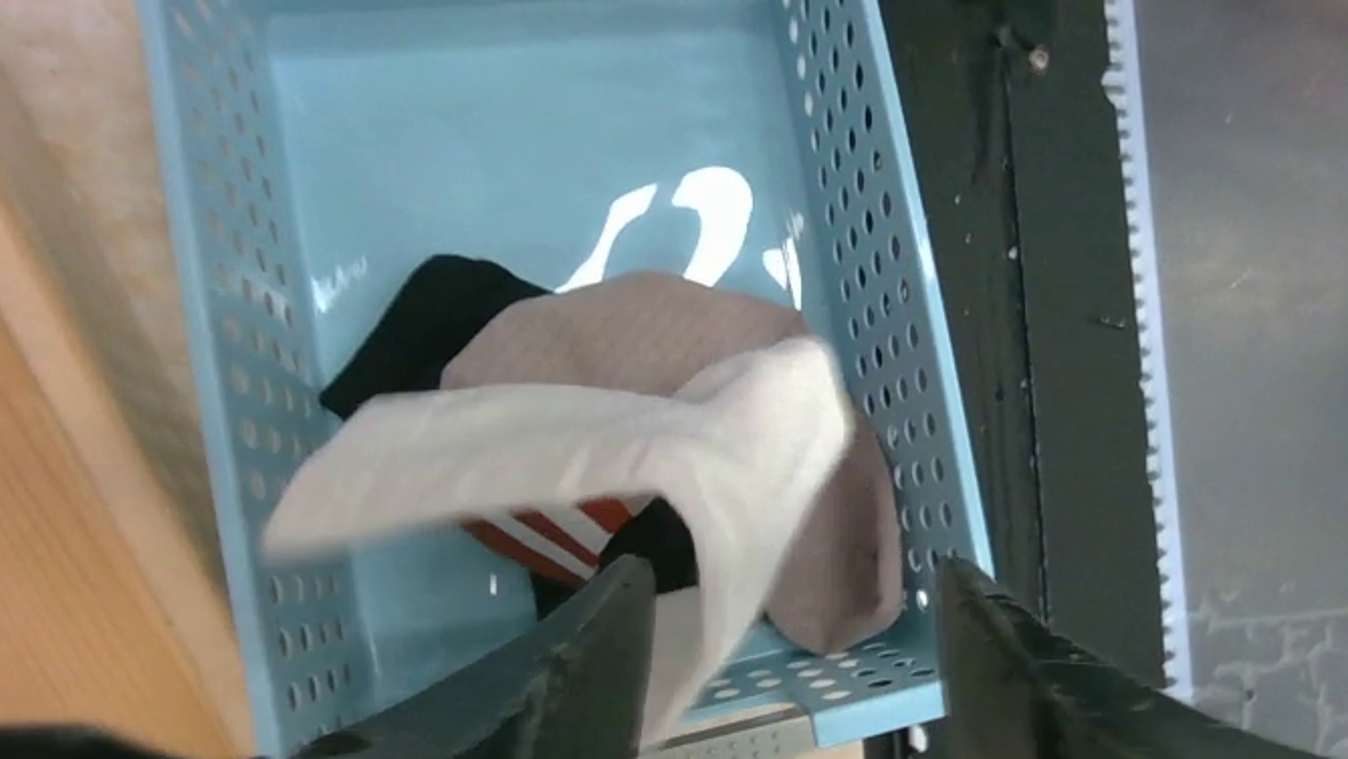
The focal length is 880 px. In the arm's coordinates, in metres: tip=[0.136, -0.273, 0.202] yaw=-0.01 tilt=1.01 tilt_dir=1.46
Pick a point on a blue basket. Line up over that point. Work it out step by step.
Blue basket: at (396, 126)
Where the gripper would land: (711, 584)
Gap right in the image ≈ -0.122 m
Gap up in the image ≈ 0.167 m
Image right, in the arm's axes = (cos(yaw), sin(yaw)) = (cos(-0.01), sin(-0.01)) = (1.000, -0.010)
Image up, in the arm's axes = (-sin(yaw), cos(yaw)) = (0.010, 1.000)
Move = gap right × image right + gap up × image up = -0.122 × (1.000, -0.010) + 0.167 × (0.010, 1.000) = (-0.120, 0.168) m
Goal = tip + move = (0.136, -0.273) + (-0.120, 0.168) = (0.016, -0.105) m
Length of the move = √((-0.120)² + 0.168²) = 0.206 m
Lined up to begin with (within 0.02 m)? 0.206 ≥ 0.02, so no
